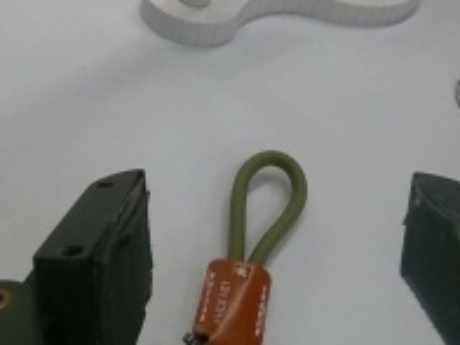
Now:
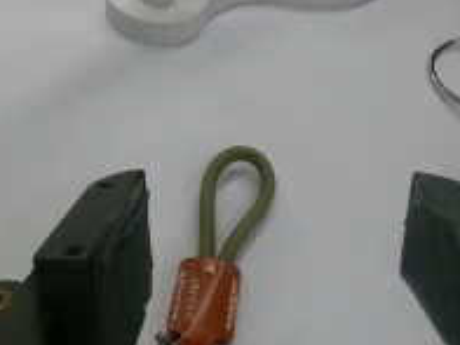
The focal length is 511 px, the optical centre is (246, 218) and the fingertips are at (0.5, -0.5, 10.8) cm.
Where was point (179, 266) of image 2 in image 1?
[208, 267]
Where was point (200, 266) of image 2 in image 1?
[230, 268]
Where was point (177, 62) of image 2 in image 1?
[209, 63]
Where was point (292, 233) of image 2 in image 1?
[320, 241]
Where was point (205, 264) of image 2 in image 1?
[235, 266]
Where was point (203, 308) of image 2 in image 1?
[231, 312]
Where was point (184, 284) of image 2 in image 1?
[213, 286]
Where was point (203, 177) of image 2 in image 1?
[233, 180]
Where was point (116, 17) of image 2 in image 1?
[151, 14]
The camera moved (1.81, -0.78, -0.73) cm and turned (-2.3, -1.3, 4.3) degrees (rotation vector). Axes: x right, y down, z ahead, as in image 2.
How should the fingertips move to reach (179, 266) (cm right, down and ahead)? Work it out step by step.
Same point in image 1: (208, 267)
Lens distortion: small
Without the rotation = (208, 267) rotated by (2.3, 1.3, -4.3) degrees = (223, 249)
Shift in x = 223 - 179 = 44 px
Pixels from centre = 223 - 246 = -23 px
Depth = (focal length * move right - pixels from centre * move ahead) / shift = (511 * 1.81 - (-23) * (-0.73)) / 44 = (924.91 - 16.79) / 44 = 908.12 / 44 = 20.6 cm
Right of the camera = (x - centre x) * depth / focal length = (179 - 246) * 20.6 / 511 = -2.7 cm
Down from the camera = (y - centre y) * depth / focal length = (266 - 218) * 20.6 / 511 = 1.9 cm
From the fingertips = (right, down, depth) - fingertips = (-2.7, 1.9, 20.6) - (0.5, -0.5, 10.8) = (-3.2, 2.4, 9.8) cm
Between the fingers? no
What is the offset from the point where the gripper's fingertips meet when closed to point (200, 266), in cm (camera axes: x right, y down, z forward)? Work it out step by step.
Same point in image 1: (230, 268)
Lens distortion: small
Without the rotation = (230, 268) rotated by (2.3, 1.3, -4.3) degrees = (245, 248)
Shift in x = 245 - 200 = 45 px
Pixels from centre = 245 - 246 = -1 px
Depth = (focal length * move right - pixels from centre * move ahead) / shift = (511 * 1.81 - (-1) * (-0.73)) / 45 = (924.91 - 0.73) / 45 = 924.18 / 45 = 20.5 cm
Right of the camera = (x - centre x) * depth / focal length = (200 - 246) * 20.5 / 511 = -1.8 cm
Down from the camera = (y - centre y) * depth / focal length = (266 - 218) * 20.5 / 511 = 1.9 cm
From the fingertips = (right, down, depth) - fingertips = (-1.8, 1.9, 20.5) - (0.5, -0.5, 10.8) = (-2.3, 2.4, 9.7) cm
Between the fingers? no
